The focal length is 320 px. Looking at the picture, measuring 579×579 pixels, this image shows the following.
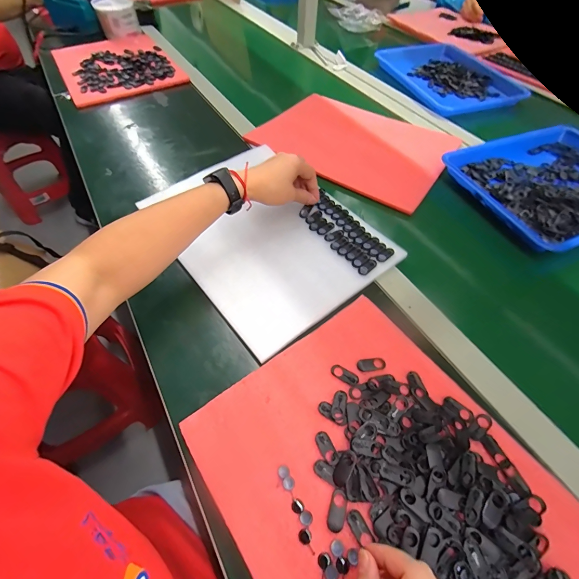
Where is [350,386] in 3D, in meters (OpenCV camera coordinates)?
(0.066, 0.105, 0.342)

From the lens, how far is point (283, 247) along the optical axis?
458 millimetres

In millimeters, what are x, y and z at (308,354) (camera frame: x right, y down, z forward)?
(22, 75, 365)

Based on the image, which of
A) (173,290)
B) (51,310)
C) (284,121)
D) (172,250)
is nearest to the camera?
(51,310)

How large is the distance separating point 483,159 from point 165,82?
74.0 centimetres

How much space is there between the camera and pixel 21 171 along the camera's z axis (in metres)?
1.640

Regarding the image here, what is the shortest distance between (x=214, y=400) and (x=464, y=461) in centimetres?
25.0

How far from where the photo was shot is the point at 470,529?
26.6cm

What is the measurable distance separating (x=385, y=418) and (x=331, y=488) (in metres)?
0.084

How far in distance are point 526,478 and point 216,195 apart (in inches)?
17.03

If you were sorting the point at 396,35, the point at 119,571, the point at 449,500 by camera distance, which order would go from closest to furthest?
1. the point at 119,571
2. the point at 449,500
3. the point at 396,35

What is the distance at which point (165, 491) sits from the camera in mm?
462

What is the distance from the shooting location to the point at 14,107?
1.211m

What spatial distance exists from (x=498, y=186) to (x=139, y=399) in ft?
3.291

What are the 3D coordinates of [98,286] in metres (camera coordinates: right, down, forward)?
(-0.189, -0.003, 0.312)

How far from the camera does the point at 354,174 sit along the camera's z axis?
0.635 metres

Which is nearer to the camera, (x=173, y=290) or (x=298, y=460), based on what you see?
(x=298, y=460)

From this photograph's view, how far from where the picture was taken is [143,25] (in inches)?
39.22

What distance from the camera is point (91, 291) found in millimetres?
307

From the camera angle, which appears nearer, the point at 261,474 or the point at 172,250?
the point at 261,474

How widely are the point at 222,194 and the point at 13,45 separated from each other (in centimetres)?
143.8

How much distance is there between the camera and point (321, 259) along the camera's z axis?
0.445 metres
